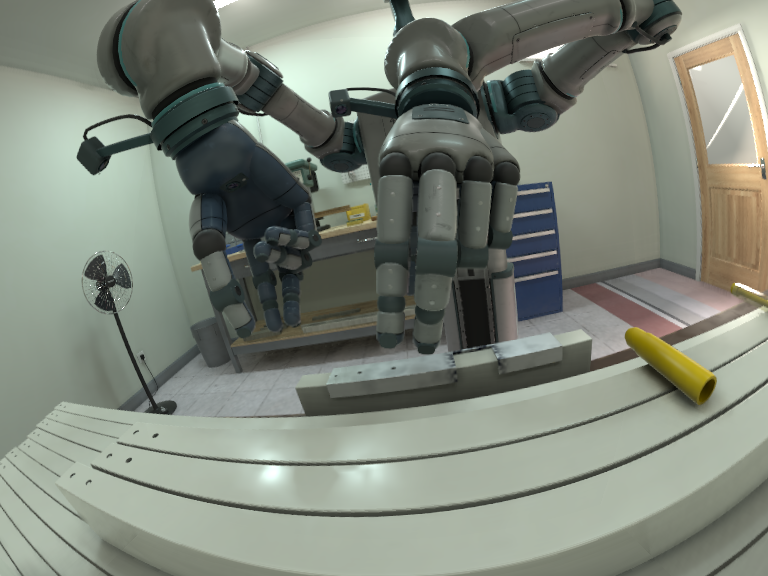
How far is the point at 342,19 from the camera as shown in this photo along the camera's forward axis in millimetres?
2052

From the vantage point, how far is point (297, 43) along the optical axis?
83.66 inches

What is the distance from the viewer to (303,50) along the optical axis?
214.4cm

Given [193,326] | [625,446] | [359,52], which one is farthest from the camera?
[193,326]

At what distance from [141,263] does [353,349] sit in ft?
6.69

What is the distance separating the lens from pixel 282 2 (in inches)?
64.30

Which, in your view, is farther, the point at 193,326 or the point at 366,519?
the point at 193,326

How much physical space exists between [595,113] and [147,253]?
13.971 feet

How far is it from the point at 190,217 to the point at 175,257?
315.2cm

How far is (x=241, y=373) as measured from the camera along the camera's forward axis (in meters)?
2.28

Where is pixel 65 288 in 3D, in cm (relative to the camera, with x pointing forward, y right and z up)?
(142.2, -219.0, -0.3)

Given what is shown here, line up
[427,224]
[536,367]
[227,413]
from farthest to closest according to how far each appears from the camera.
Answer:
[227,413], [536,367], [427,224]

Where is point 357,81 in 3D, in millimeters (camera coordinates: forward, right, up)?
(2217, -215, 1673)

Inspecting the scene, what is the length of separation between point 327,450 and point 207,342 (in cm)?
276.8

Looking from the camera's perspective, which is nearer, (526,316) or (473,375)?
(473,375)

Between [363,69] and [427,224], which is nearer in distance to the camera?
[427,224]

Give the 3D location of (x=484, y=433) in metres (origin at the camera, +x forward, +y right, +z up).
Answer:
(0.090, 0.032, -0.046)

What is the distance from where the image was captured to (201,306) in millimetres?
2796

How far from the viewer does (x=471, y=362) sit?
0.21 m

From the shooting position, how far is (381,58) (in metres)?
2.15

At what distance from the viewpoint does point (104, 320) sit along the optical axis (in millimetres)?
1762

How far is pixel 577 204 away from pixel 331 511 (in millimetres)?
2978

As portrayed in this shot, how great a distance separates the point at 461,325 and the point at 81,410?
0.81 m
